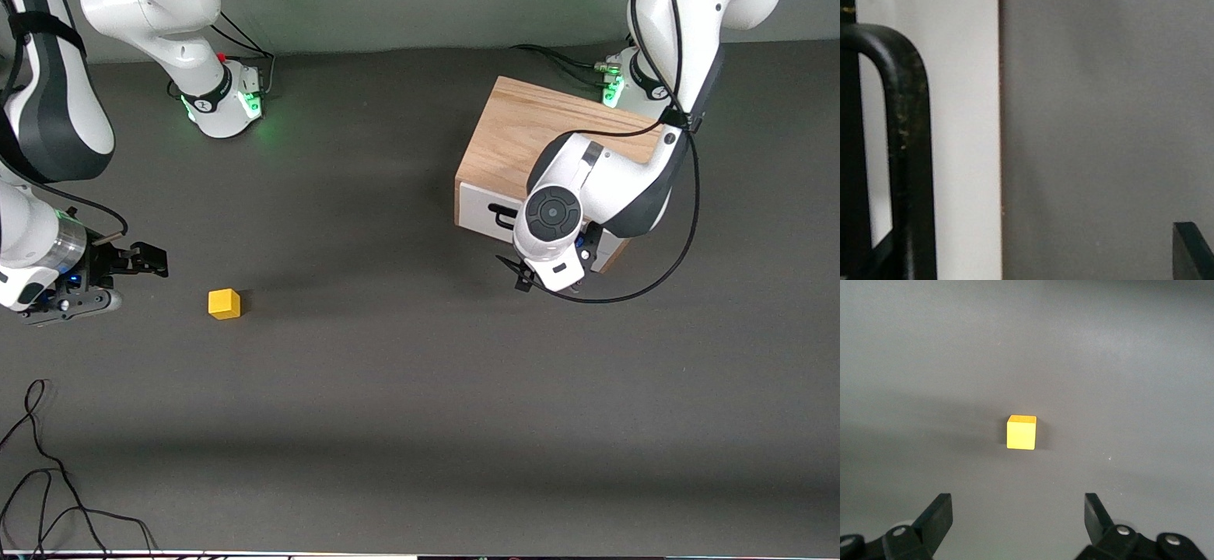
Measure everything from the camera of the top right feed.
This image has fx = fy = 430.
Which horizontal and vertical shift centers the end effector on the black handle at (x=907, y=152) in inches? Round it.
Answer:
1 inch to the left and 2 inches up
